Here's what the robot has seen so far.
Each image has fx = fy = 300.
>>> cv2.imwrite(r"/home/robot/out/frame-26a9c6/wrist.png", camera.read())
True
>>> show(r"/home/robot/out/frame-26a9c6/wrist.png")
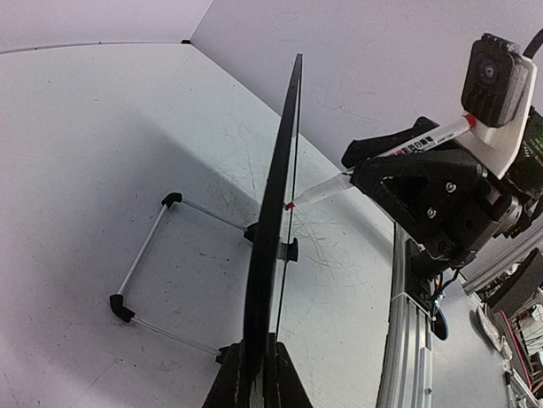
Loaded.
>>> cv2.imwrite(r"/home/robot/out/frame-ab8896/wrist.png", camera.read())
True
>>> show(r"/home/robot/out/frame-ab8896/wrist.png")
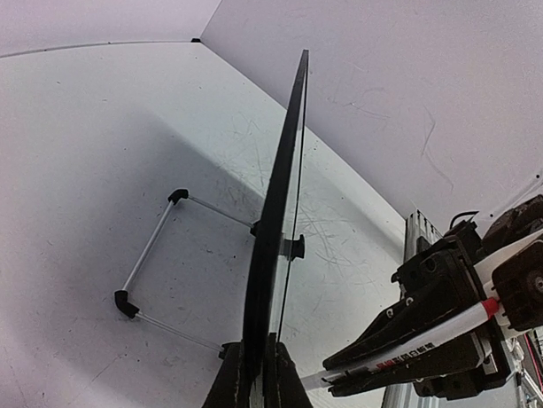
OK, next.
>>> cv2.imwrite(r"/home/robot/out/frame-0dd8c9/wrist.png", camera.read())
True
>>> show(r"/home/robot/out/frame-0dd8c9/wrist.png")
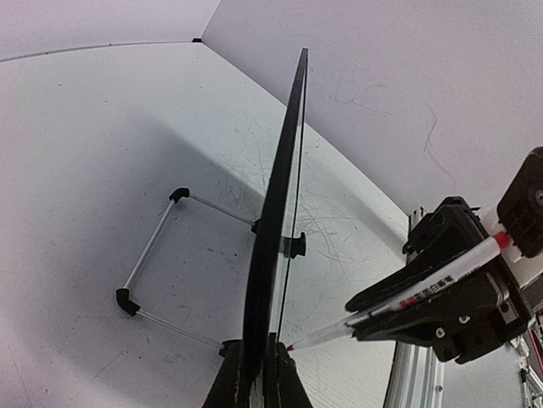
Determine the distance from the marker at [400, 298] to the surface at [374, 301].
about 1.5 centimetres
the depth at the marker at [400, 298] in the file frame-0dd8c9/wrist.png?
about 14.0 centimetres
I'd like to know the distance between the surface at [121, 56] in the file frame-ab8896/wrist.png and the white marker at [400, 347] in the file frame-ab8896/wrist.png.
about 59.3 centimetres
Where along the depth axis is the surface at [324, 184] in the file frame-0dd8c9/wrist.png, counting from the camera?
about 55.5 centimetres
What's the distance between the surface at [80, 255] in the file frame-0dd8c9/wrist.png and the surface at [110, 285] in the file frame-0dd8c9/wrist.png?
about 3.9 centimetres
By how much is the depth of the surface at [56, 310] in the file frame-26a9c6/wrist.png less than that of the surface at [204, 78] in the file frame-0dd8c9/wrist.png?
40.3 centimetres
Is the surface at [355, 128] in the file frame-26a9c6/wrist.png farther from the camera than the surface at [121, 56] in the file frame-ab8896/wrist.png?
yes
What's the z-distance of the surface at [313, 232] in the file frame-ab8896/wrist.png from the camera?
about 44.6 centimetres
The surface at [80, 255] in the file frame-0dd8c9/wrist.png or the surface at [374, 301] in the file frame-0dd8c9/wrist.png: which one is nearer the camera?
the surface at [374, 301] in the file frame-0dd8c9/wrist.png
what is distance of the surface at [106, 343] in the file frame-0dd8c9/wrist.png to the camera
about 19.6 centimetres
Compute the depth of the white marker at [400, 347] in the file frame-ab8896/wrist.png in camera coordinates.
about 13.1 centimetres
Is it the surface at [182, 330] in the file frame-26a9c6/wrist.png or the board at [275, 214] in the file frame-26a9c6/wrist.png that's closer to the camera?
the board at [275, 214] in the file frame-26a9c6/wrist.png
